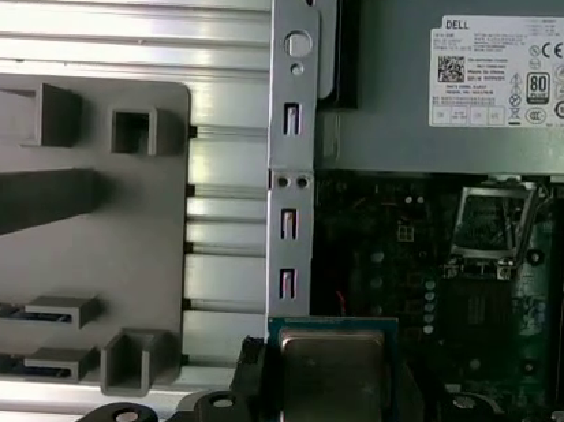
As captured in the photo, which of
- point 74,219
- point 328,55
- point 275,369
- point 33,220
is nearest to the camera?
point 275,369

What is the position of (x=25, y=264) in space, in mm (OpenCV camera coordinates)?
(-175, 36, 378)

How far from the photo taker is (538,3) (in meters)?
0.20

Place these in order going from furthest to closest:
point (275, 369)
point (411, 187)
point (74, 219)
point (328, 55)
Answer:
1. point (74, 219)
2. point (411, 187)
3. point (328, 55)
4. point (275, 369)

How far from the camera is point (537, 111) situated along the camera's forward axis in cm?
20.4

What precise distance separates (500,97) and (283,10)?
90 millimetres

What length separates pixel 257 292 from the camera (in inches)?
14.81

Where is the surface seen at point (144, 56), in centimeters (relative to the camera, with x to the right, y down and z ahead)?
(-9.3, -10.4, 36.6)

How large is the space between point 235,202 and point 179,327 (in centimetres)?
9.4

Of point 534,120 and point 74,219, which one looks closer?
point 534,120

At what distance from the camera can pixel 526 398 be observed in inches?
14.16

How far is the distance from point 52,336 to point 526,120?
1.088 feet

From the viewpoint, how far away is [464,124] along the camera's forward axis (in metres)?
0.21

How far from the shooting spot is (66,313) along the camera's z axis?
14.02 inches

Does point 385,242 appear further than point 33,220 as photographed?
Yes

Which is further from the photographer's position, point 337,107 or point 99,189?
point 99,189

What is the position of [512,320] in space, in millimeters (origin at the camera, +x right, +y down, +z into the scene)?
(154, 73, 355)

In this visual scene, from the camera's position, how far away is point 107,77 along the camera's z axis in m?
0.37

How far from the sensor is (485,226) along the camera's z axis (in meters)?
0.35

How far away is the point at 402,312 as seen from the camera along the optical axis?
357mm

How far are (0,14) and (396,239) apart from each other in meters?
0.31

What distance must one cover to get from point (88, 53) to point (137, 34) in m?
0.04

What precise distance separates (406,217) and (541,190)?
0.09 metres
